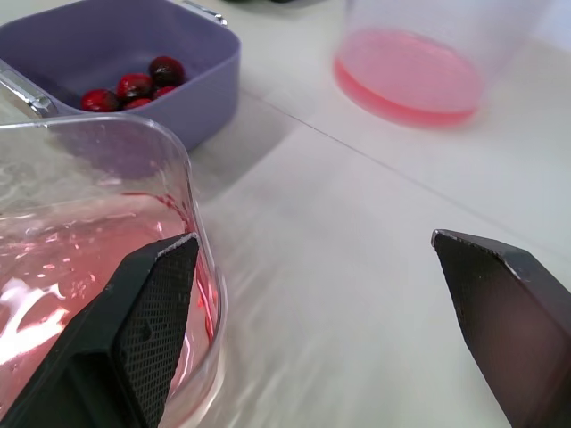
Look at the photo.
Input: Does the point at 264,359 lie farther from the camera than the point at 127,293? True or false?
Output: True
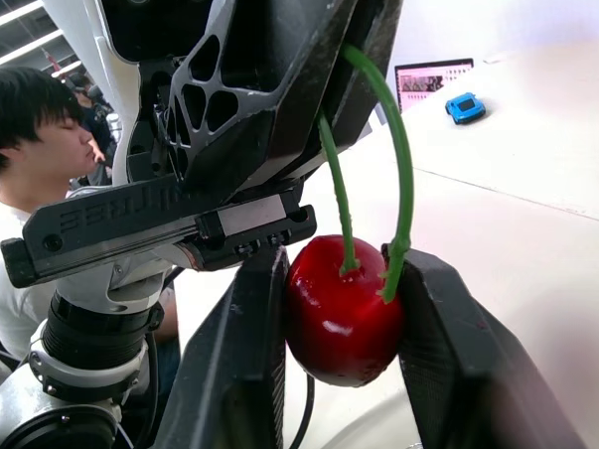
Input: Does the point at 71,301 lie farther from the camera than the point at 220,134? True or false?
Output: True
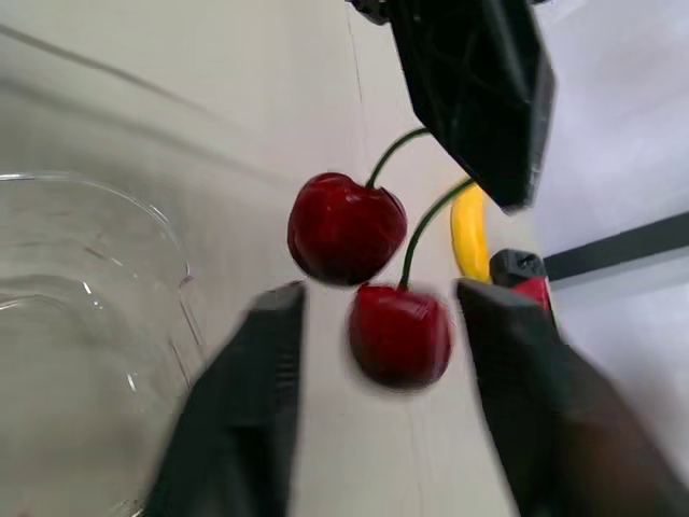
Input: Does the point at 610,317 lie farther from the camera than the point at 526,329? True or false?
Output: True
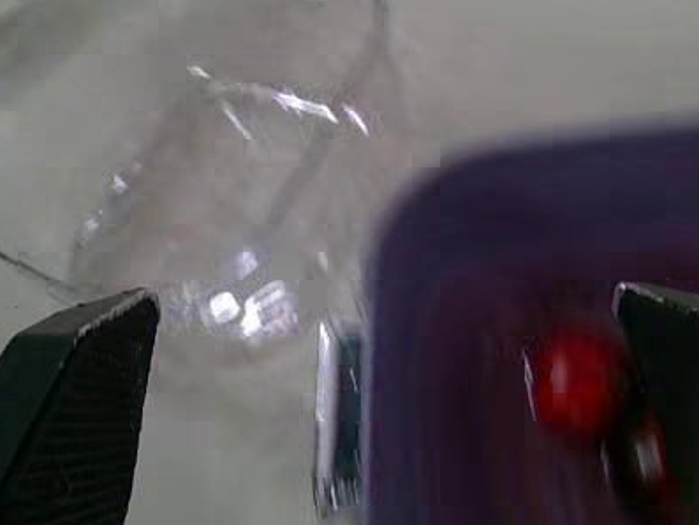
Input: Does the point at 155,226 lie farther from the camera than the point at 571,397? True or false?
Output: True
